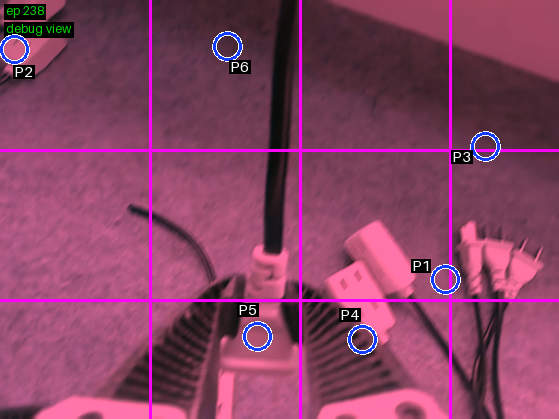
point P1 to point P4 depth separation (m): 0.203
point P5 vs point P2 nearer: point P5
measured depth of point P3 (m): 0.351
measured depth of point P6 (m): 0.374
